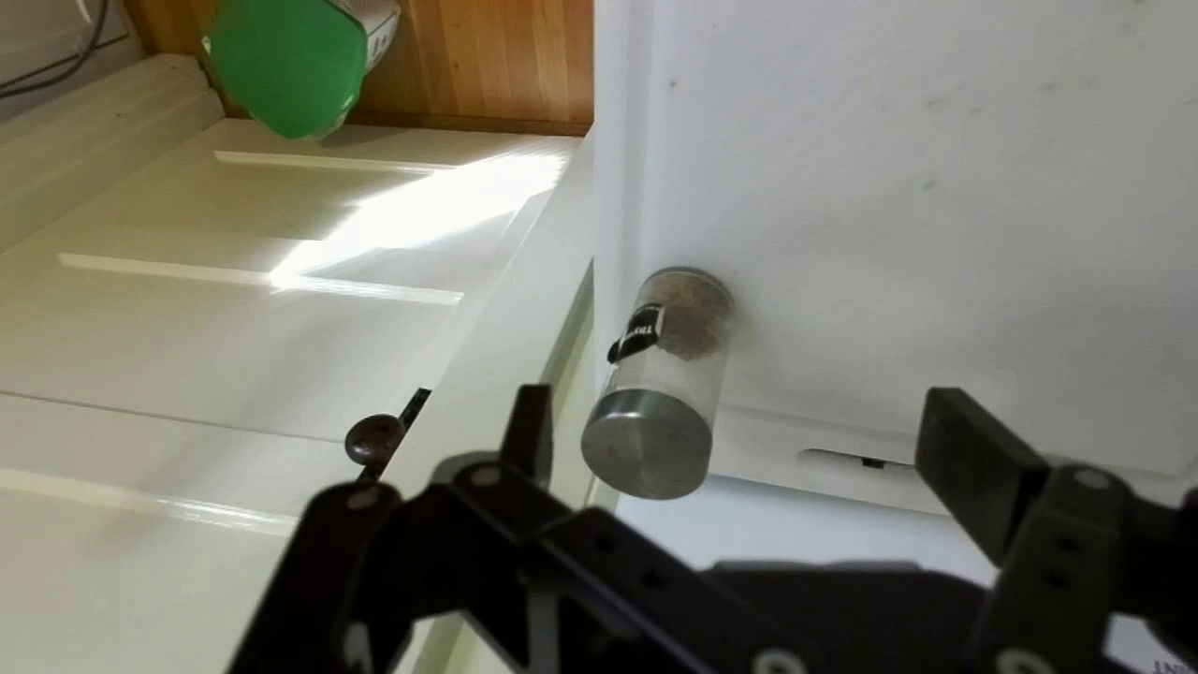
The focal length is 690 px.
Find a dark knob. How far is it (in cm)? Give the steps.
Location: (376, 433)
Edges: (358, 464), (387, 415)
Span in pixels = sqrt((387 - 358)^2 + (464 - 415)^2) = 57 px
Physical span ≈ 5.3 cm
Depth = focal length * physical span / span in pixels = 690 * 5.3 / 57 = 64.2 cm
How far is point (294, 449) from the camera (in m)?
0.733
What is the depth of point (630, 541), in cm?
9.3
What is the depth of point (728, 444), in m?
0.359
